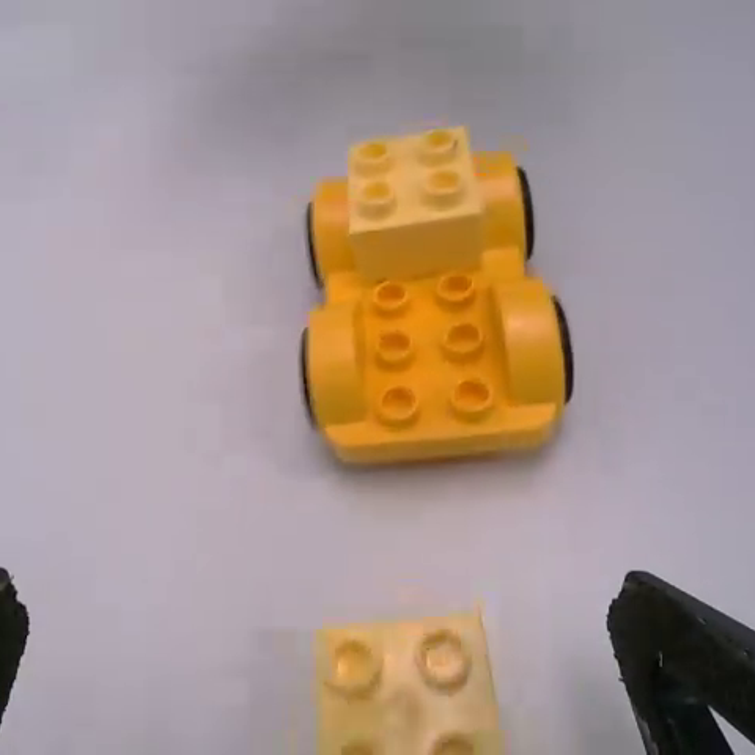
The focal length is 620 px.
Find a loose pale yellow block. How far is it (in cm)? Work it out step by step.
Position in the image: (400, 692)
Opposite edges: (317, 685), (493, 683)
Size in pixels = sqrt((493 - 317)**2 + (685 - 683)**2) = 176 px
Real size ~ 3.1 cm
Distance = focal length * real size / size in pixels = 620 * 3.1 / 176 = 10.9 cm
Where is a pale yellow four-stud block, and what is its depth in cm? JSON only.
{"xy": [419, 235], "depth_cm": 14.8}
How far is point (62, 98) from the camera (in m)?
0.307
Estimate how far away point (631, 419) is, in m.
0.147
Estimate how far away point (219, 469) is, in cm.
16.5
